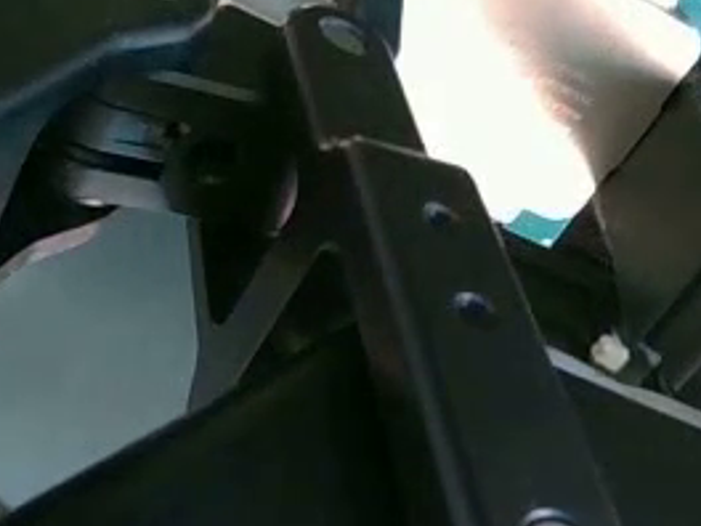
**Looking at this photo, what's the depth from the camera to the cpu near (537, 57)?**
14.3 centimetres.

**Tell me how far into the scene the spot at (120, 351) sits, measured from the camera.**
22.0 centimetres.

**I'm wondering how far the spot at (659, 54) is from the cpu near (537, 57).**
1.7 centimetres.

